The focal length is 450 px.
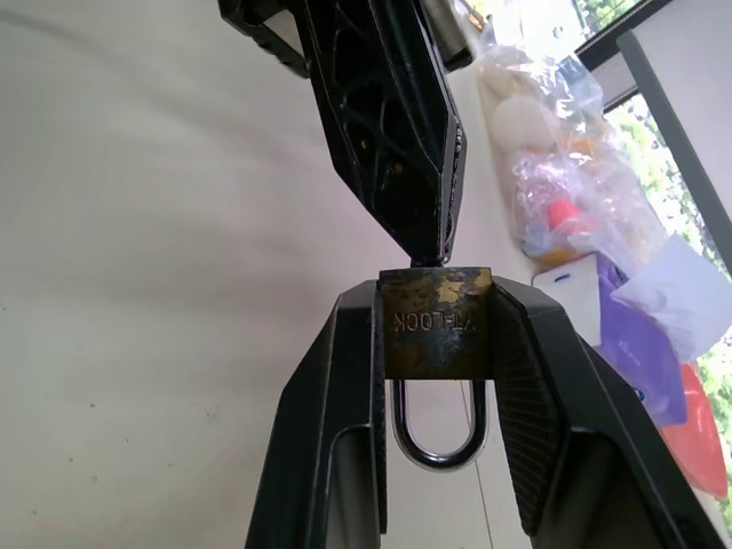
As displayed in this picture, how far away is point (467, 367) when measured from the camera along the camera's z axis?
9.2 centimetres

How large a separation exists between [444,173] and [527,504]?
6.6cm

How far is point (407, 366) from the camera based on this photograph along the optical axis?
0.094 metres

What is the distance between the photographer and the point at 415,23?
0.310 feet

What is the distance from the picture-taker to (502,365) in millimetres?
82

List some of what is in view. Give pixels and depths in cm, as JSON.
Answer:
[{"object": "brass padlock", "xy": [437, 324], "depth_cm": 9.4}]

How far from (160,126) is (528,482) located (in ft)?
0.742

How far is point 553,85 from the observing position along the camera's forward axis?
49.8 centimetres

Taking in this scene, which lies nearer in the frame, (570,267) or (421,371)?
(421,371)

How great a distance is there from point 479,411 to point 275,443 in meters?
0.060

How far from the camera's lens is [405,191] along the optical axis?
10.4 cm

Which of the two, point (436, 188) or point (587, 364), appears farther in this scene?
point (436, 188)

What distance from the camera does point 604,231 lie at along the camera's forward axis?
0.407m

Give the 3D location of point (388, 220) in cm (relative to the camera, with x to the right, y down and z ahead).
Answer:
(0.7, -1.3, 10.8)

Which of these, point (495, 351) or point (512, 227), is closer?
point (495, 351)

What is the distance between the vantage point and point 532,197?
17.52 inches

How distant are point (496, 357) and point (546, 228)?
0.373 m

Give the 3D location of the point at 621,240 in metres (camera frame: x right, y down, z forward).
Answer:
(0.236, -0.030, 0.403)
